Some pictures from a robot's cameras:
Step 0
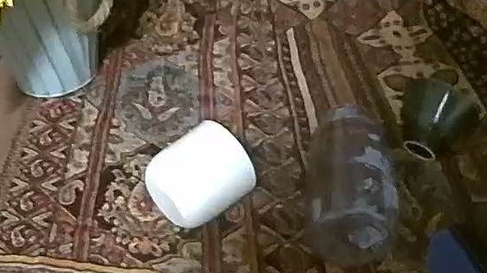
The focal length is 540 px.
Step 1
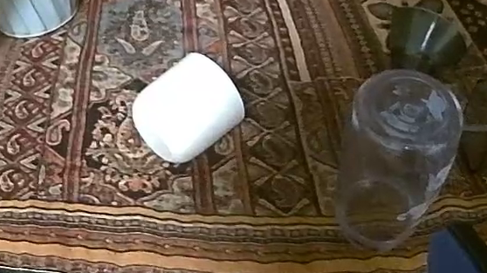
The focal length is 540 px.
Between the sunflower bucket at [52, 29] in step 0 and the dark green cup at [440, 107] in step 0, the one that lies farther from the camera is the sunflower bucket.
